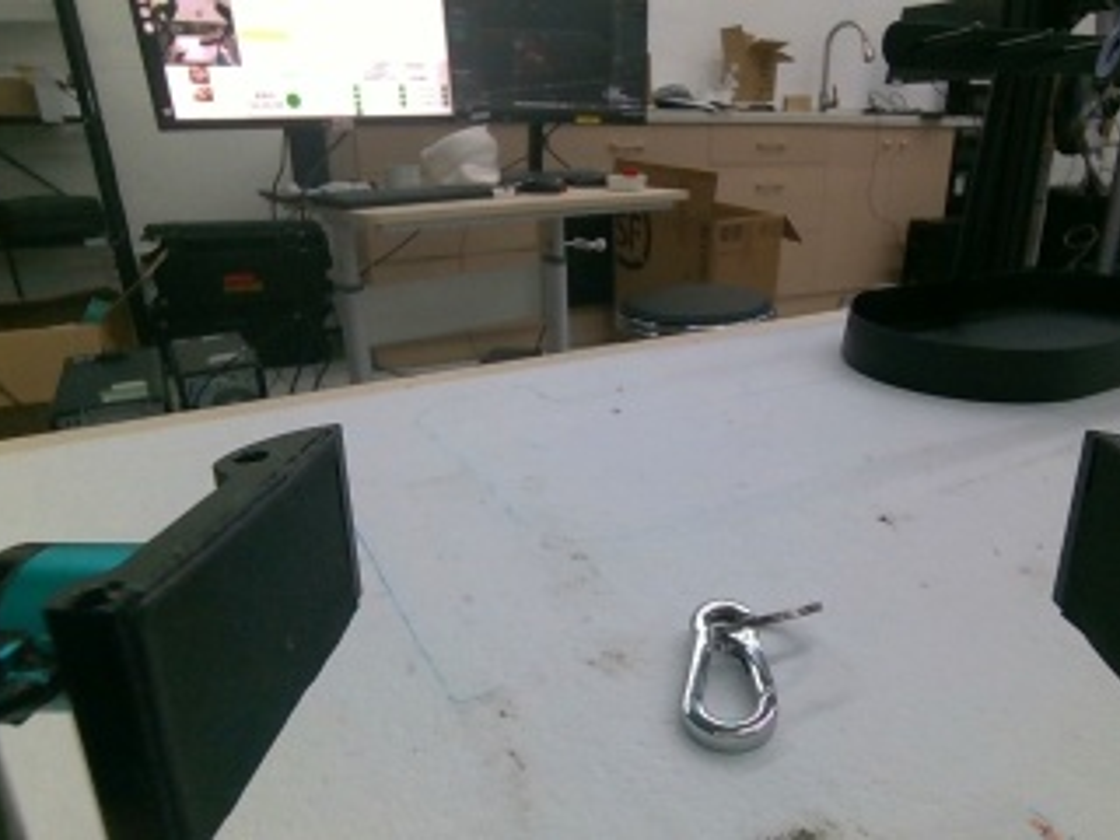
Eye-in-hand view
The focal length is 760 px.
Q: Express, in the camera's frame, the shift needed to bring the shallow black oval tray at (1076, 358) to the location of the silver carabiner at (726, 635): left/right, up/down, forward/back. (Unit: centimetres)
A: 20.8 centimetres left; 9.2 centimetres down; 18.5 centimetres back
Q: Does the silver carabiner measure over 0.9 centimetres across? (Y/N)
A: Y
